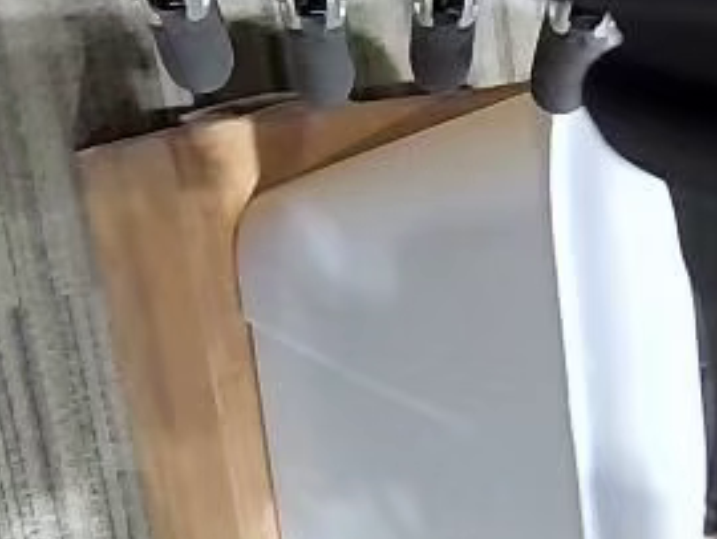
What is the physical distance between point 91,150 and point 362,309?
283mm

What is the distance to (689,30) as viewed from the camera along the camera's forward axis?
6.0cm

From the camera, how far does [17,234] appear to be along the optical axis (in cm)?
56.3

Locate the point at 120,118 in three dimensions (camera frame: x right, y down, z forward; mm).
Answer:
(-169, -108, 591)

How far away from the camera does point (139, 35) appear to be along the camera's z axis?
593 mm

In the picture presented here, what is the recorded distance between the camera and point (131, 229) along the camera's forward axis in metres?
0.52

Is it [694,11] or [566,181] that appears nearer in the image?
[694,11]

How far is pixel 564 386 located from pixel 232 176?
0.27 metres

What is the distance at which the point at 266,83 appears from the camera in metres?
0.65

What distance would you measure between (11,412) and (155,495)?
113mm

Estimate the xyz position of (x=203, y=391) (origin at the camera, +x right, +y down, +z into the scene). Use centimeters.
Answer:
(-8.8, 7.0, 47.3)

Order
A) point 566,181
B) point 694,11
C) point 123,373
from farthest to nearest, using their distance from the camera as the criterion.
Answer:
point 123,373, point 566,181, point 694,11

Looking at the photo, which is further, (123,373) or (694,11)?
(123,373)

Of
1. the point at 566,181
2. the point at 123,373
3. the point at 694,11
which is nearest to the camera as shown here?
the point at 694,11

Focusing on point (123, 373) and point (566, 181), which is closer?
point (566, 181)

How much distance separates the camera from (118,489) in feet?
2.00

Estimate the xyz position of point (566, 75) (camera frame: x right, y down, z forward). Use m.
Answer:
(0.038, -0.035, 0.149)

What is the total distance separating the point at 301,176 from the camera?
435mm

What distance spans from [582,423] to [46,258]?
45.3 cm

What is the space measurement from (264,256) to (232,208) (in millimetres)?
44

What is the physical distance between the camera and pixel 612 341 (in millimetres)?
204

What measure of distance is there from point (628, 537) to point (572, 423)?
0.03 metres

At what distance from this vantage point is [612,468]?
8.22 inches
